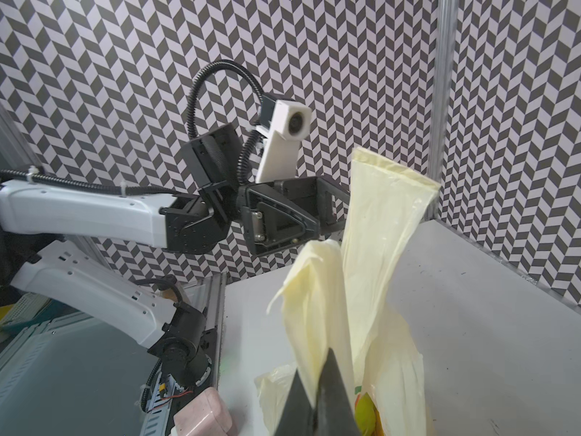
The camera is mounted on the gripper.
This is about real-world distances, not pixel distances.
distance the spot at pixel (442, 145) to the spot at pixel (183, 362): 0.835 meters
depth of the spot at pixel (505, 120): 0.517 meters
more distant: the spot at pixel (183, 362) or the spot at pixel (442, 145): The spot at pixel (442, 145)
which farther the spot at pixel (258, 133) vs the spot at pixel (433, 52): The spot at pixel (433, 52)
